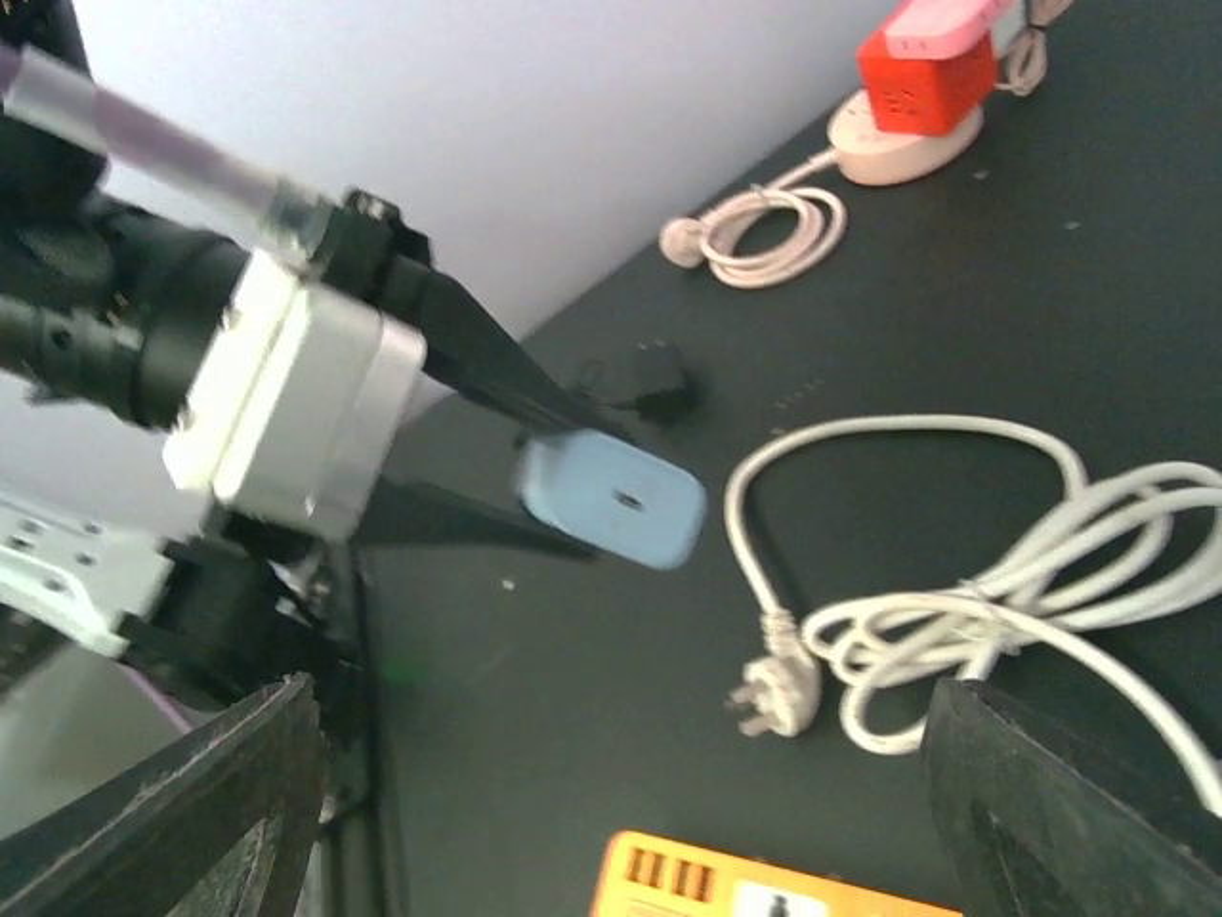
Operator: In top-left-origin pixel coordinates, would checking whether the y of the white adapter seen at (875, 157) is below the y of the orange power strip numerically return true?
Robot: yes
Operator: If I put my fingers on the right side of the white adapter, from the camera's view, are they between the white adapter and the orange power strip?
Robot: no
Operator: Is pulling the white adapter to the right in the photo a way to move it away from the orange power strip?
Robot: yes
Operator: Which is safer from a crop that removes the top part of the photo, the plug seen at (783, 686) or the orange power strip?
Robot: the orange power strip
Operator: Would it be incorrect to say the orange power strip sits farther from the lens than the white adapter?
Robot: yes
